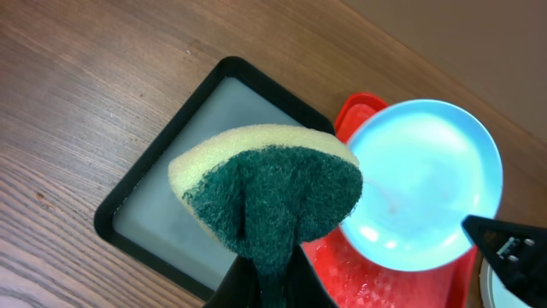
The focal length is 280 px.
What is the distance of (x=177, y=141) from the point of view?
1.168 ft

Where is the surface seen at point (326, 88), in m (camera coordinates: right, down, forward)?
(0.085, -0.108, 0.457)

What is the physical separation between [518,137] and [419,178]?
417 mm

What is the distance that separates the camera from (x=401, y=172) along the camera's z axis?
32.8 centimetres

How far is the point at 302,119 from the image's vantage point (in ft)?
1.339

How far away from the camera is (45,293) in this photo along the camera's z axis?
0.279 meters

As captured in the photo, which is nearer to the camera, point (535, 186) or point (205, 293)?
point (205, 293)

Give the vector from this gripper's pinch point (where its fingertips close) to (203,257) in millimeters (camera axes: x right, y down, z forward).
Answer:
(-83, 88, 233)

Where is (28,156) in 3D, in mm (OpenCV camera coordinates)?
(-274, 2, 306)

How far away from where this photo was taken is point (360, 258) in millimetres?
388

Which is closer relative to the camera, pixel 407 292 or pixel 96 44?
pixel 96 44

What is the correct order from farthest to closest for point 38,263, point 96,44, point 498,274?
1. point 96,44
2. point 38,263
3. point 498,274

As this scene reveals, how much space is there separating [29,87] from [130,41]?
0.131 metres

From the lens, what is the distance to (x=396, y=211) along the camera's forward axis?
1.082ft

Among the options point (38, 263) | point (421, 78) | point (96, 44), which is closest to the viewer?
point (38, 263)

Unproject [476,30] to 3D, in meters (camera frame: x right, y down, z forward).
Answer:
(0.336, -0.206, 0.456)

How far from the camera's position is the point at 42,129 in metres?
0.317

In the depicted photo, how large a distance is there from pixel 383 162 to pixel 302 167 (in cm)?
27.7

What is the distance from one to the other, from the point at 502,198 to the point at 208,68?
1.870 ft

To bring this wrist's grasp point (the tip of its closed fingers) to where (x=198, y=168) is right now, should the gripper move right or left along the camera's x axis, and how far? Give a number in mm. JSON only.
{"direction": "left", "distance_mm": 19}

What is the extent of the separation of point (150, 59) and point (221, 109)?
11.9 cm

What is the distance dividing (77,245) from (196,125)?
18.9cm

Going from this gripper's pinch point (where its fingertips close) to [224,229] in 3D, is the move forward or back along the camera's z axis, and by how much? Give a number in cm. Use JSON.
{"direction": "back", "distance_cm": 1.8}

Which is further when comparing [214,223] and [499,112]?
[499,112]

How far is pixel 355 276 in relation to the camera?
379mm

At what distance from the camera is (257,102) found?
407mm

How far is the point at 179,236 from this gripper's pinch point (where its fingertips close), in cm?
26.5
